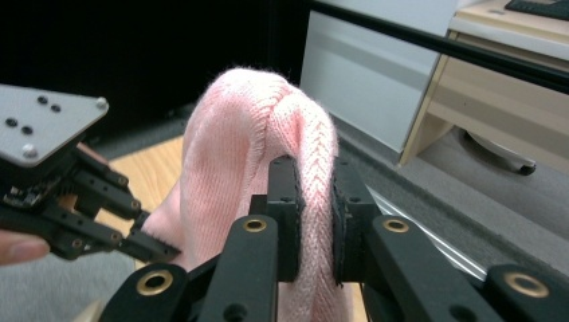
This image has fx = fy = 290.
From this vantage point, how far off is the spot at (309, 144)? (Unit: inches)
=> About 3.8 inches from the camera.
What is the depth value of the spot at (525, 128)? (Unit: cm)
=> About 105.0 centimetres from the camera.
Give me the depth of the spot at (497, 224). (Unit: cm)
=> 122.5 centimetres or so.
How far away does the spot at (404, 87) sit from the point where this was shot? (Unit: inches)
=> Roughly 51.7 inches from the viewpoint.
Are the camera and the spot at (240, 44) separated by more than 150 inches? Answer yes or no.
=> No
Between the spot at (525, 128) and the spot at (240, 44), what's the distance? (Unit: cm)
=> They're about 130.5 centimetres apart.
